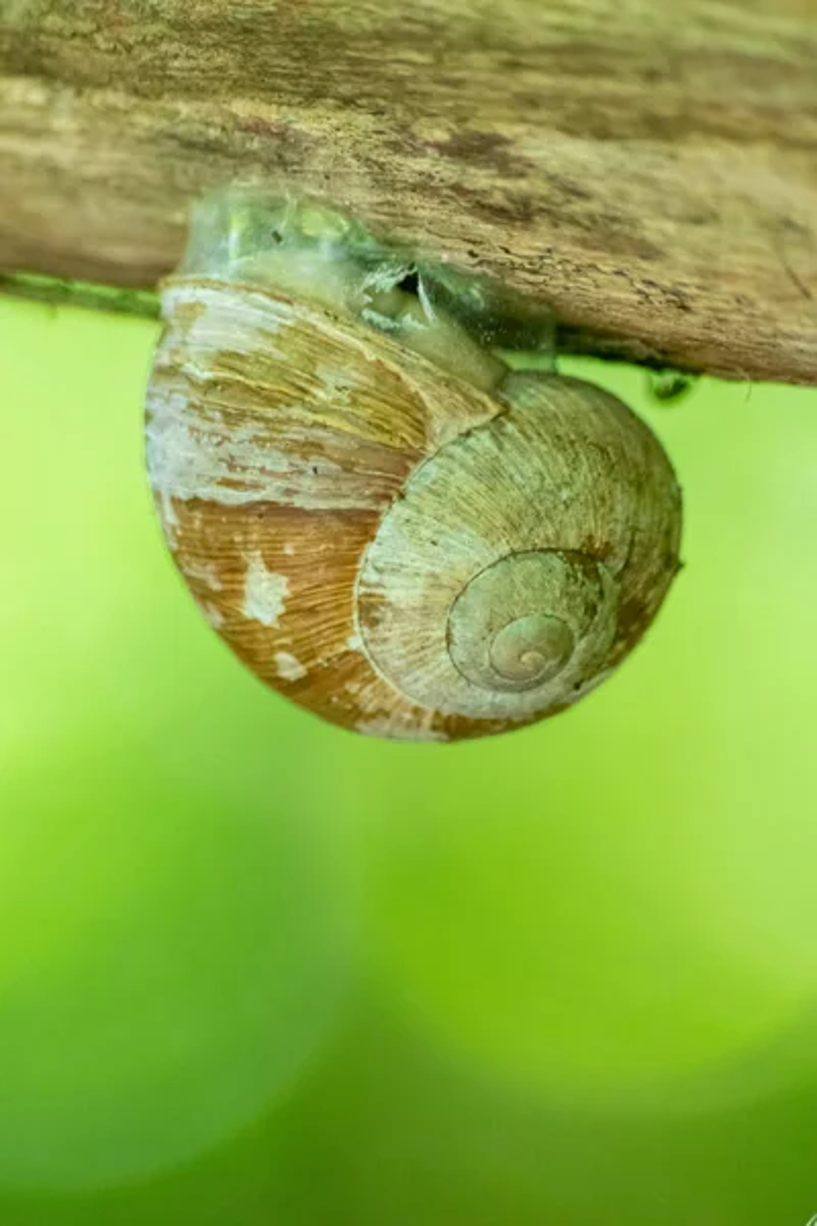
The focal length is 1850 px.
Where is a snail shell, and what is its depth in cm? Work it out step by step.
Location: (397, 481)
Endpoints: (180, 272), (597, 681)
Size in pixels = sqrt((597 - 180)**2 + (681 - 272)**2) = 584 px
True size ~ 3.6 cm
Depth = focal length * true size / size in pixels = 1850 * 3.6 / 584 = 11.4 cm
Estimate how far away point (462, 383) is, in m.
0.113
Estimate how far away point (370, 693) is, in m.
0.120
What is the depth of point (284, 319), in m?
0.113
